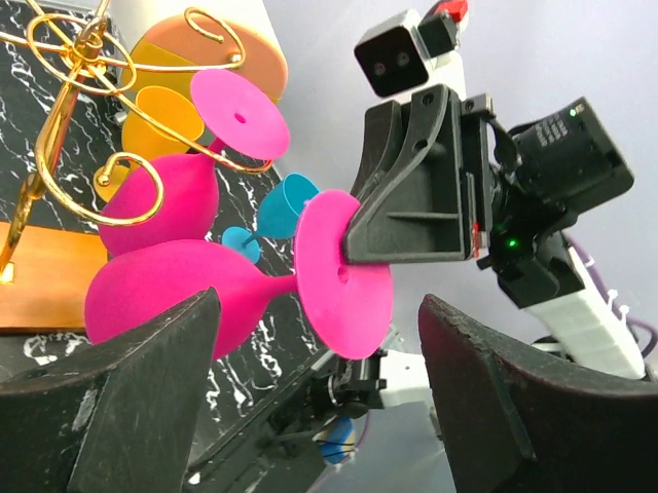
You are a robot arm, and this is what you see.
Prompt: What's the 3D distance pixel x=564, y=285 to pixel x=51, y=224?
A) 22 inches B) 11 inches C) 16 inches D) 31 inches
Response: A

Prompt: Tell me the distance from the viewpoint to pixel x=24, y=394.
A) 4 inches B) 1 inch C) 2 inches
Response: C

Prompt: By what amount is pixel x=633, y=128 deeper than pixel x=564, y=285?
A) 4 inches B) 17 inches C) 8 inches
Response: C

